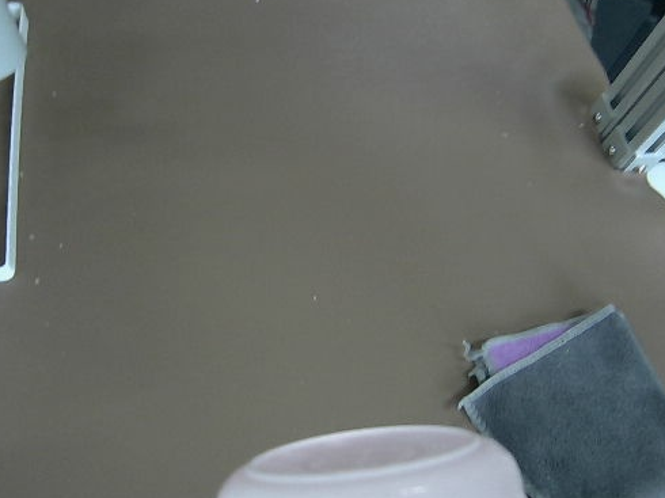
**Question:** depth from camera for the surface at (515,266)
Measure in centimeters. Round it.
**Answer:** Approximately 45 cm.

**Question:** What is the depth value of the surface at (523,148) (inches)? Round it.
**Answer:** Roughly 20 in.

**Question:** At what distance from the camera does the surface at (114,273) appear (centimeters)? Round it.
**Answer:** Looks like 41 cm.

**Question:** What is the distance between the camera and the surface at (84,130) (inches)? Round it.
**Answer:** About 18 in from the camera.

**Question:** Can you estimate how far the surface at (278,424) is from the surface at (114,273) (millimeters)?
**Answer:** That's roughly 144 mm.

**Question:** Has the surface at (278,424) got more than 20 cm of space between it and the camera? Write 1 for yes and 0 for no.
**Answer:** 1

